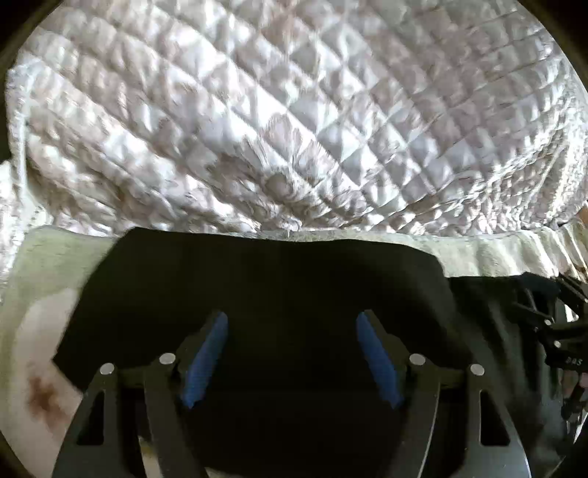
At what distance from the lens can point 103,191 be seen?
0.526 ft

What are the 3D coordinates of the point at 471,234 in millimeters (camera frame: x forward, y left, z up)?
(237, -249, 24)

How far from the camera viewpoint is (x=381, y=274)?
147 millimetres

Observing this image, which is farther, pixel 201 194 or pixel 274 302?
pixel 201 194

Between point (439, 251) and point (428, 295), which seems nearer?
point (428, 295)

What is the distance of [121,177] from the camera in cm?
15.5

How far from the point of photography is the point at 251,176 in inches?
7.10

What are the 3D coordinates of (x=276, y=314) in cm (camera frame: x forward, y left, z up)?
(14.0, 0.9, -4.0)

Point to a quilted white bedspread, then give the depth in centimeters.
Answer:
(294,110), 15.3 centimeters

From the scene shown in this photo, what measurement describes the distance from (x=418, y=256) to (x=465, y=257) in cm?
11.7

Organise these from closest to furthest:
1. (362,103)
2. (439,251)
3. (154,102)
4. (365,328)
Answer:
(365,328)
(154,102)
(362,103)
(439,251)

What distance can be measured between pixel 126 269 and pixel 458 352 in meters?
0.26

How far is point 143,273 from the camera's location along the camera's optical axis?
151mm

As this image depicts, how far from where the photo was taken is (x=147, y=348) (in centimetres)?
11.5

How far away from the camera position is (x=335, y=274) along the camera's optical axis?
15.3cm

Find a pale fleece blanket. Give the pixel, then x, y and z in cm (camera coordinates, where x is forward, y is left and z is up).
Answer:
[477, 254], at (21.0, -23.3, -0.3)

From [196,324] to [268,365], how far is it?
53mm

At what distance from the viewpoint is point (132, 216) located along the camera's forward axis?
18.6cm

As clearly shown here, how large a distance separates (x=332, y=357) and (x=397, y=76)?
0.23 meters
